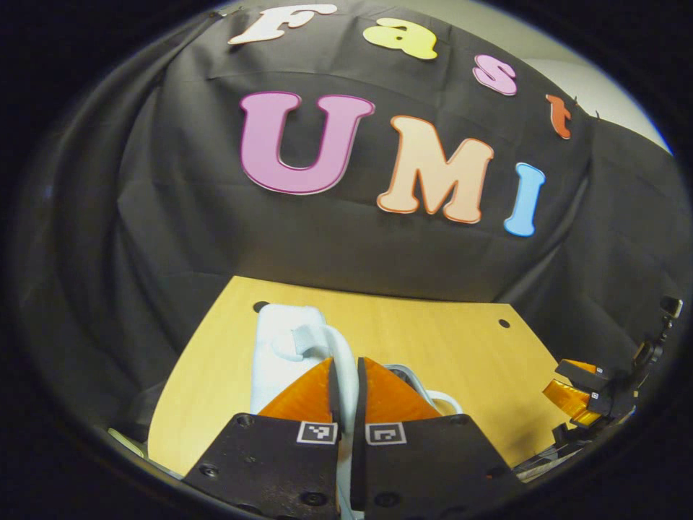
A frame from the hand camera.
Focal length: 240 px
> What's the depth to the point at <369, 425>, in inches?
approx. 2.5 inches
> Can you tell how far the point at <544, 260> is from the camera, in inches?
approx. 29.5 inches
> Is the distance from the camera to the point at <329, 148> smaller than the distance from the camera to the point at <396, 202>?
yes
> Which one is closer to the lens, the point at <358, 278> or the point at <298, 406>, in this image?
the point at <298, 406>
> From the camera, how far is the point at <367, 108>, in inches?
approx. 17.0 inches
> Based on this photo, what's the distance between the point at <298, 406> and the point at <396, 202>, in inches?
approx. 22.4 inches
